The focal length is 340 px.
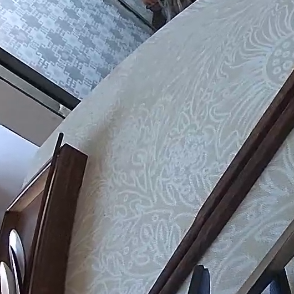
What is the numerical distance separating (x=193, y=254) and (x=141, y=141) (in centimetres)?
12.7

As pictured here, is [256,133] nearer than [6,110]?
Yes

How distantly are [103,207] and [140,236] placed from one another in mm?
66

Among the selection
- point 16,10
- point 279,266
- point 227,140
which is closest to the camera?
point 279,266

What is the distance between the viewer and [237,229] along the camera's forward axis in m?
0.15

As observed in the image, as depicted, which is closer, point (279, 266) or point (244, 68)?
point (279, 266)

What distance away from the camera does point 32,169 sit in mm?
526

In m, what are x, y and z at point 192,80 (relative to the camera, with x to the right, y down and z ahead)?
(0.033, -0.051, 0.256)

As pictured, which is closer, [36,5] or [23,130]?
[23,130]

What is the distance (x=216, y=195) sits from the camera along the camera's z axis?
16.2 cm

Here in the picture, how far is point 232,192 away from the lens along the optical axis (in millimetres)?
158

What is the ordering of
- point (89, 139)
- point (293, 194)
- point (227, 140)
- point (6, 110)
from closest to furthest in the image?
point (293, 194), point (227, 140), point (89, 139), point (6, 110)

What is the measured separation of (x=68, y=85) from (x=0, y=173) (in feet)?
1.19

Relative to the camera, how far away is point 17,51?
0.98 metres

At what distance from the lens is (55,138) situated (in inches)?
19.61

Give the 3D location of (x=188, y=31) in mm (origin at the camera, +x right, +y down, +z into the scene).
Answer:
(35, -112, 317)

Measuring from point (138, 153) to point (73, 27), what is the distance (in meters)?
1.16

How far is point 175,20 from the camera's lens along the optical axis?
0.37m

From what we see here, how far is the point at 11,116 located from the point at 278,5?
717 mm

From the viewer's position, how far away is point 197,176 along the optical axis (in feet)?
0.63

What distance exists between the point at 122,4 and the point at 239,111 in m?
1.69

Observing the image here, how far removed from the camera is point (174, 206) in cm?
19.4

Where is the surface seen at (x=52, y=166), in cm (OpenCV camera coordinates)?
(-9.2, 1.6, 32.2)
